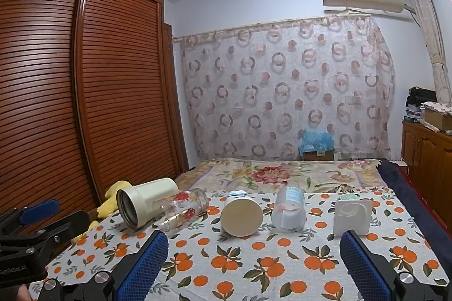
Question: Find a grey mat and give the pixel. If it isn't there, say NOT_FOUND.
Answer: NOT_FOUND

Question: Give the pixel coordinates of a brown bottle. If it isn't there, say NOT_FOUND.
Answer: NOT_FOUND

Question: Where in the image can you see a translucent plastic cup? If it isn't there, say NOT_FOUND.
Answer: <290, 208>

